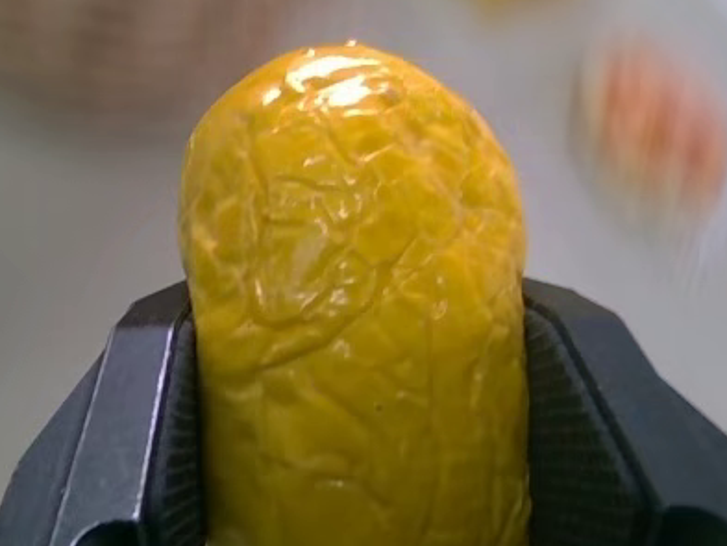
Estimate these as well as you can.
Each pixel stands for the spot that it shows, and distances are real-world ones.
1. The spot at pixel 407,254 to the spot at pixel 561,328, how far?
17 millimetres
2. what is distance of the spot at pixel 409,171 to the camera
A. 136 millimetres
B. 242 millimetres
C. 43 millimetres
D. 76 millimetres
D
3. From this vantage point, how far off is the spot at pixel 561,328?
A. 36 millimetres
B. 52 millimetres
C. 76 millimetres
C
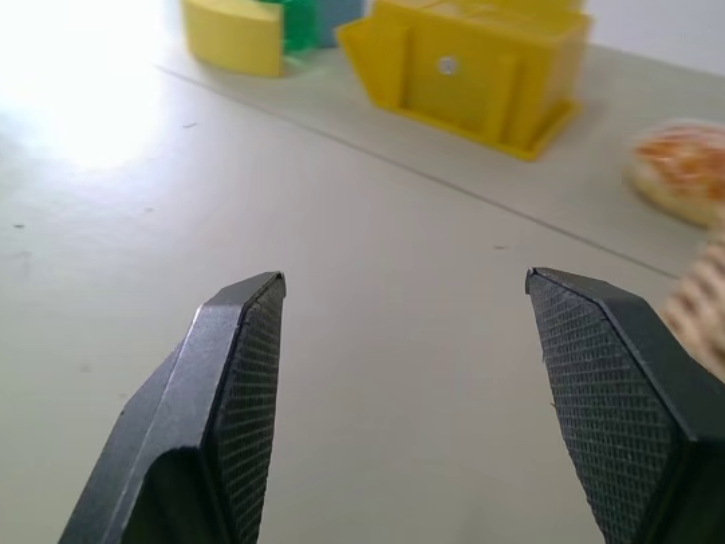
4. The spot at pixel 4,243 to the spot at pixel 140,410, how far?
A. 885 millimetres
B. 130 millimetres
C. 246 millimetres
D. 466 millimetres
C
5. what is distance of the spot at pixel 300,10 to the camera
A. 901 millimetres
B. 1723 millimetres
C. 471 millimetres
C
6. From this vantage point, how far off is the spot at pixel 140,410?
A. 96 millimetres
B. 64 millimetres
B
